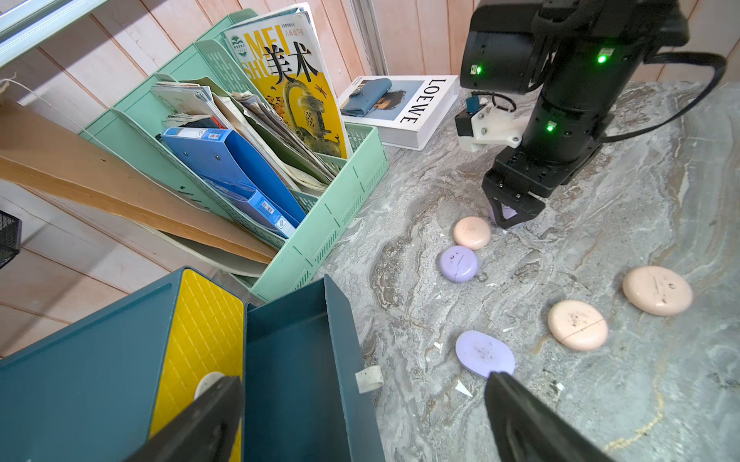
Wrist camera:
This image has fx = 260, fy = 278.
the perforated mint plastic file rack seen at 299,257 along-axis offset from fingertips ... 27.9 centimetres
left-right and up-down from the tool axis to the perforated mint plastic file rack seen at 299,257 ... left 9.9 centimetres; down 11.9 centimetres
